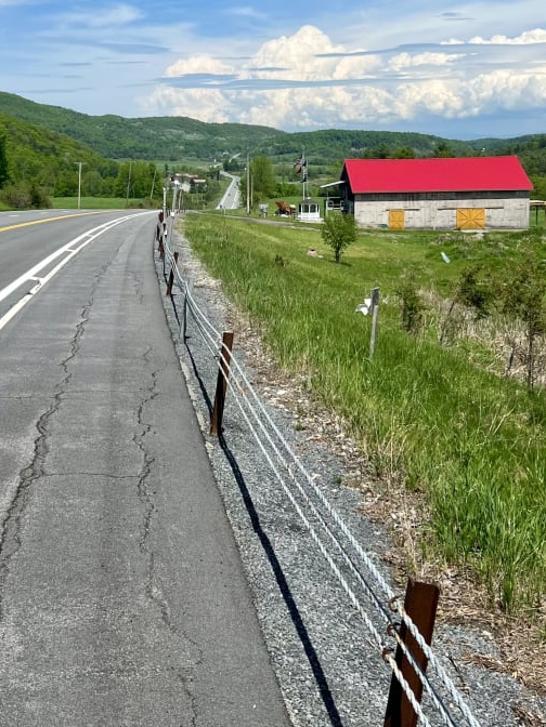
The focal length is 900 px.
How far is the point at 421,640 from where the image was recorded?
290 centimetres

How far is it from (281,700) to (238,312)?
11.7 metres

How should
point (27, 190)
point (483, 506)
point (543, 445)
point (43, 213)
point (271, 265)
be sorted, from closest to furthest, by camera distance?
1. point (483, 506)
2. point (543, 445)
3. point (271, 265)
4. point (43, 213)
5. point (27, 190)

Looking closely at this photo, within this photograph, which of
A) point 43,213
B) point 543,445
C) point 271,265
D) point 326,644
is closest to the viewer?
point 326,644

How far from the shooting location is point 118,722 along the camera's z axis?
3783 millimetres

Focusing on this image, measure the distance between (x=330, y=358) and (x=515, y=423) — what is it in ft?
7.71

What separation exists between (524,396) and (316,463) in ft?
23.5

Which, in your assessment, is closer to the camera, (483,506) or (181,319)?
(483,506)

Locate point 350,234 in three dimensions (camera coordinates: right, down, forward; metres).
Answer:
(4.88, -8.17, 57.41)

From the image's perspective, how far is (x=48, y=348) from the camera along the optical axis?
1182cm

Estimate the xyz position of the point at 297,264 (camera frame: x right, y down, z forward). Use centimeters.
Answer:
(120, -491, 4494)

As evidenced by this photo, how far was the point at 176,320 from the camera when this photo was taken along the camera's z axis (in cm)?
1503

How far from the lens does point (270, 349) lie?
12.1 metres

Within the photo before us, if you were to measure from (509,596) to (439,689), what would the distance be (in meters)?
0.89

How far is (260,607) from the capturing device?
494 centimetres

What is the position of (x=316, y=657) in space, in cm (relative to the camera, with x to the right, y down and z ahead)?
(21, 144, 442)

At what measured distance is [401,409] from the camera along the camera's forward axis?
8828 mm

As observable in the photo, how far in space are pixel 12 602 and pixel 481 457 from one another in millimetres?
4155

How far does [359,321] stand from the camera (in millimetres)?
17856

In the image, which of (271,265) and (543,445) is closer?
(543,445)

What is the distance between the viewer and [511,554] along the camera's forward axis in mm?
5417

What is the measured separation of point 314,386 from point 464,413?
1.60 m

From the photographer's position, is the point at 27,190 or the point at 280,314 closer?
the point at 280,314
